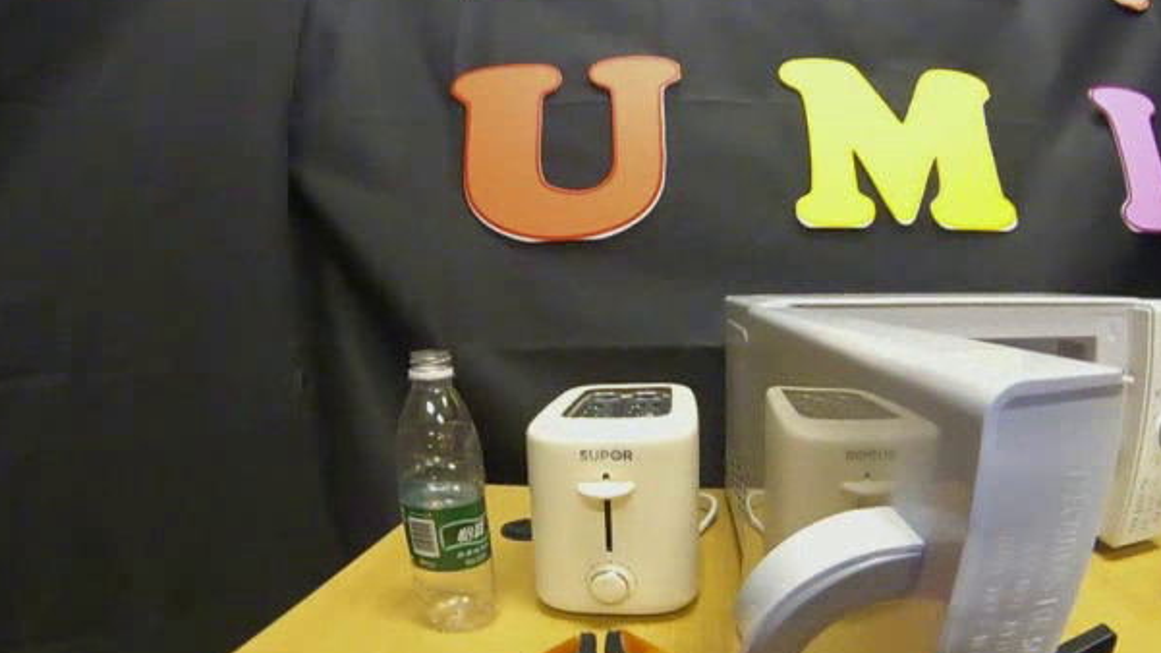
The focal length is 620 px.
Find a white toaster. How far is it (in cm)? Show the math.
Position in the image: (615, 431)
Opposite edges: (530, 498), (696, 498)
Apparent size = 696 - 530 = 166 px
Physical size ≈ 10.6 cm
Distance from the camera = focal length × physical size / apparent size = 620 × 10.6 / 166 = 39.6 cm
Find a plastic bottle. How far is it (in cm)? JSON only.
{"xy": [435, 427], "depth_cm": 36.5}
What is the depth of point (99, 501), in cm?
47.4
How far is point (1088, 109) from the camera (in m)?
0.652
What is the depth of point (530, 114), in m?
0.721
